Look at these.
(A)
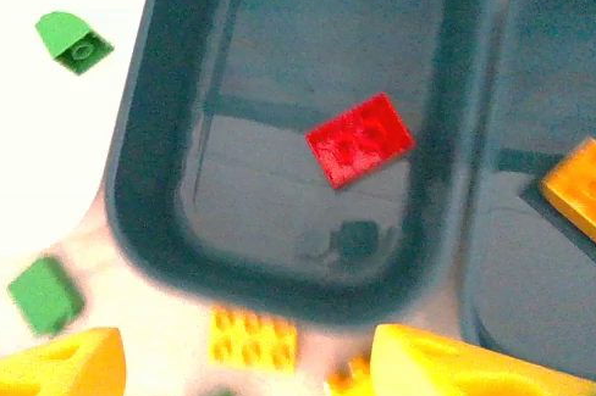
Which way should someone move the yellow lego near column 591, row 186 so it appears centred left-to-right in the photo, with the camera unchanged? left
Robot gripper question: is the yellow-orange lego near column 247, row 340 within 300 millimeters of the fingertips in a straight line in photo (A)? yes
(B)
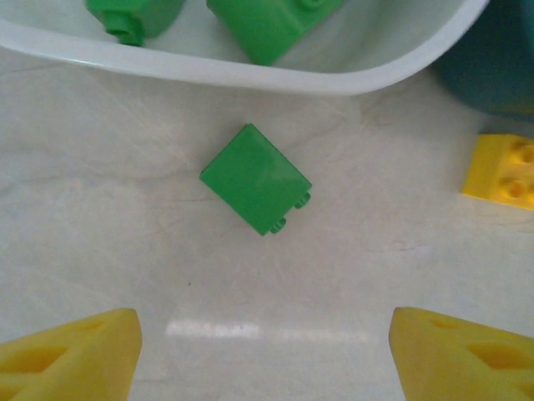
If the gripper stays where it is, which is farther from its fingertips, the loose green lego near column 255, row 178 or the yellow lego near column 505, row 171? the yellow lego
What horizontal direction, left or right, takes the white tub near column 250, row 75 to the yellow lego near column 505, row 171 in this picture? right
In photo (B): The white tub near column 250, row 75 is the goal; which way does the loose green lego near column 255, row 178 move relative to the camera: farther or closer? closer
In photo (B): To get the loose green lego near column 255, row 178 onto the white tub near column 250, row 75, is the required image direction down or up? up
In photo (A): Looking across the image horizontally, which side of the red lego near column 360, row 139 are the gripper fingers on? left
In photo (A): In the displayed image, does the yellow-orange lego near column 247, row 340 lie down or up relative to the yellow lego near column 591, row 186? down
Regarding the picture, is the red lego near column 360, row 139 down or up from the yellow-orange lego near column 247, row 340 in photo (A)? up
